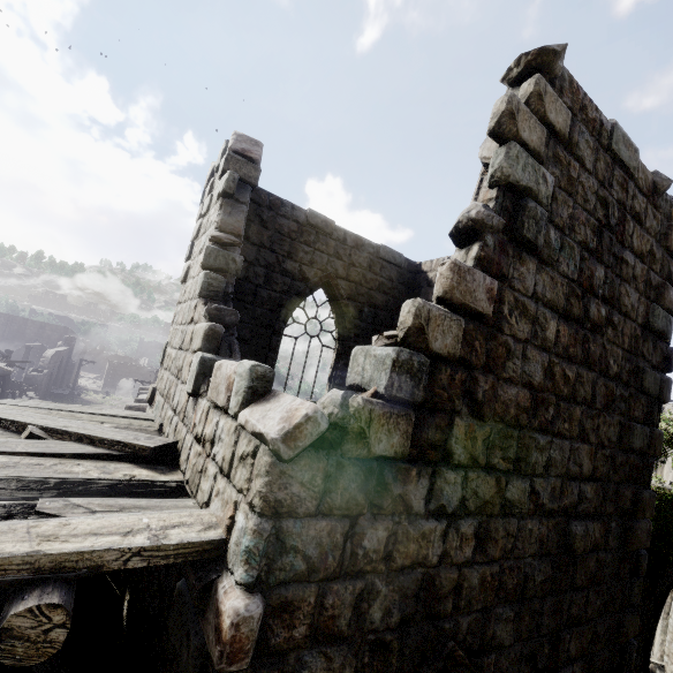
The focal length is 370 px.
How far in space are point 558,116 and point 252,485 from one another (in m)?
4.34

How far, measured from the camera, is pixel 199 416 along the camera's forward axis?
380cm

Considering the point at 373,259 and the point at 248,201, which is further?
the point at 373,259

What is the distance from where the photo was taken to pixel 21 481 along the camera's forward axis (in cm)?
297

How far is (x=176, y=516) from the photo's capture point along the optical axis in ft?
8.63

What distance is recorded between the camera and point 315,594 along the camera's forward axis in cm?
236

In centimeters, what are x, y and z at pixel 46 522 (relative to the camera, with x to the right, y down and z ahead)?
(-181, 116, 229)

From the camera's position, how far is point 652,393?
5.03 m

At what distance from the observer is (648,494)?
500 centimetres

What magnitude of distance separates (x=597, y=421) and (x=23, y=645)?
5290mm

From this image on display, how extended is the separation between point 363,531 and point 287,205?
23.7 ft

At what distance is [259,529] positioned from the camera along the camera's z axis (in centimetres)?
219

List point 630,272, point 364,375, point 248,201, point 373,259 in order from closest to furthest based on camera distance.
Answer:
1. point 364,375
2. point 630,272
3. point 248,201
4. point 373,259

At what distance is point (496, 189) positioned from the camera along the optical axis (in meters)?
3.36

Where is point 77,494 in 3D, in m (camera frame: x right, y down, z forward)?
(-2.07, 1.27, 2.94)

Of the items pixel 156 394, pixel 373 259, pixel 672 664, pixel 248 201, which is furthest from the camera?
pixel 672 664

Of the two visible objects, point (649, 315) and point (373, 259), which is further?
point (373, 259)

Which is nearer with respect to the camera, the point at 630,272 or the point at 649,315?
the point at 630,272

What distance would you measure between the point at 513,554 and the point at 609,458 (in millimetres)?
2041

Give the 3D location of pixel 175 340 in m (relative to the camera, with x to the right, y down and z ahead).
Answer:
(-2.77, 0.08, 6.40)

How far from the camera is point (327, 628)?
2.41 meters

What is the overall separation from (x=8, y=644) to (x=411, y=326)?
2.77m

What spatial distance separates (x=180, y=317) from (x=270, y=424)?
494 cm
